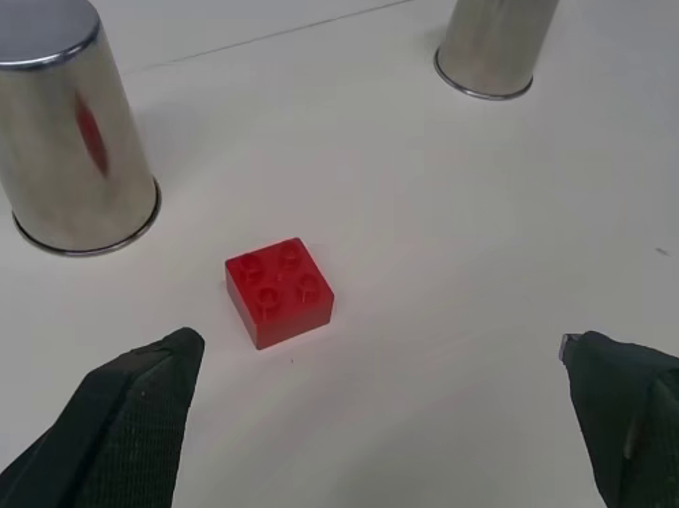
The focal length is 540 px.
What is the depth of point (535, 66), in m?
0.315
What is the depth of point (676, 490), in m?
0.067
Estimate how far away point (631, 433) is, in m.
0.076
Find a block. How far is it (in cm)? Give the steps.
Pixel: (280, 293)
Endpoints: (263, 248), (297, 334)
Size in the image = sqrt((297 - 263)^2 + (334 - 248)^2) = 92 px
True size: about 3.5 cm
Depth = focal length * true size / size in the image = 540 * 3.5 / 92 = 20.5 cm
